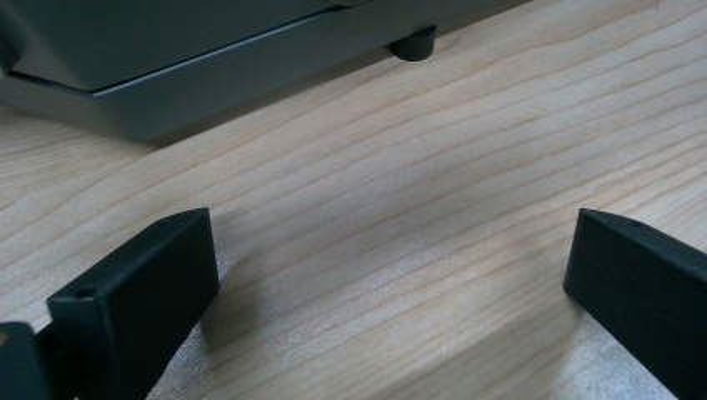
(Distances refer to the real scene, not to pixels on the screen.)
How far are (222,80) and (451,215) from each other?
98mm

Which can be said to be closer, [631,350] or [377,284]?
[631,350]

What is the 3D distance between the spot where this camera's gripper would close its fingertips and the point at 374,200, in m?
0.026

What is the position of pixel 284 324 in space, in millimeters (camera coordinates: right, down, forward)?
(-22, 40, 116)

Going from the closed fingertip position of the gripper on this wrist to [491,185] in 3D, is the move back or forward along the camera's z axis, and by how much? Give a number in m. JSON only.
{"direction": "forward", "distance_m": 0.028}

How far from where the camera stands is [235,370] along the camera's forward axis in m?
0.109

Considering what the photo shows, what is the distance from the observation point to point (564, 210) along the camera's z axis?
135 mm

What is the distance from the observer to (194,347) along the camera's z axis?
0.364 feet

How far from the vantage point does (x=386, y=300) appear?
4.70 inches

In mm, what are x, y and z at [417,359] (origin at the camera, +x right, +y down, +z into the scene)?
(20, 49, 111)

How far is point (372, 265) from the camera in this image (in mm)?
125

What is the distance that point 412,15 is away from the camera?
155 mm

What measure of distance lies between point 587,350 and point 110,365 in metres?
0.126

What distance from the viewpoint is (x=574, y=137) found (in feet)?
0.496

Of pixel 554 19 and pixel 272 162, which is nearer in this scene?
pixel 272 162

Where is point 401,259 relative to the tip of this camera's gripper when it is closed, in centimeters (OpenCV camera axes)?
(0.6, 1.4, 1.4)

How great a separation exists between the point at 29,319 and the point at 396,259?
121 mm

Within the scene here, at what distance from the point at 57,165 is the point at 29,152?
0.052 ft

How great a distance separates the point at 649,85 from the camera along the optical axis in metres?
0.165

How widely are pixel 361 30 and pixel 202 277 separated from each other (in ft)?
0.374

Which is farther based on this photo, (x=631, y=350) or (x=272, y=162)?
(x=272, y=162)

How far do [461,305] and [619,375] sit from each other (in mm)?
50

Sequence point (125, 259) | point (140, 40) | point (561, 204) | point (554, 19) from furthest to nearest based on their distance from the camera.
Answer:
point (554, 19) → point (561, 204) → point (140, 40) → point (125, 259)

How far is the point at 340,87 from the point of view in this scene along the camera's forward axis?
6.51 inches

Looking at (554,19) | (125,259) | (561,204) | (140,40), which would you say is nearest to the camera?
(125,259)

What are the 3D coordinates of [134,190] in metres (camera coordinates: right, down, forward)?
(-0.085, -0.003, 0.140)

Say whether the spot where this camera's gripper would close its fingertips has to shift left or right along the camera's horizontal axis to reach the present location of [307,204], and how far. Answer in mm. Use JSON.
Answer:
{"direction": "left", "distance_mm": 27}
